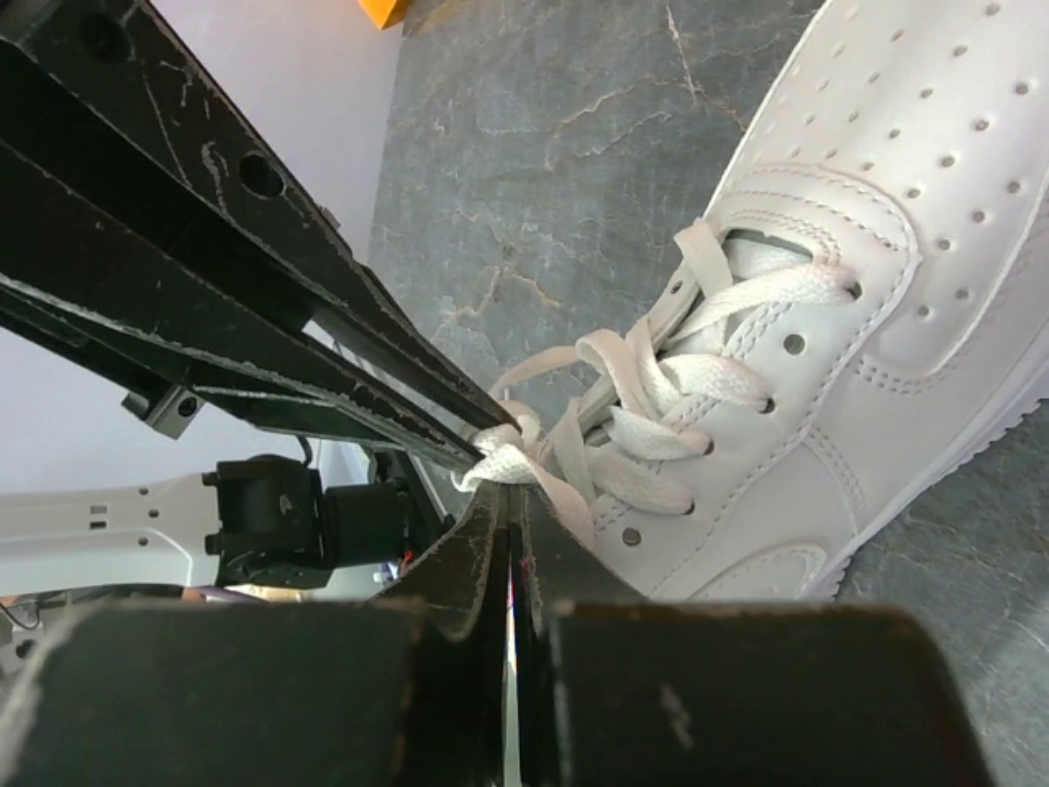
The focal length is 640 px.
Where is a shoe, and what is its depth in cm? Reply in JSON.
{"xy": [843, 340], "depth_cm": 12.1}
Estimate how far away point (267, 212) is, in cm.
13.0
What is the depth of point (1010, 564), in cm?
15.6
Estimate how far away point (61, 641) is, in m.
0.033
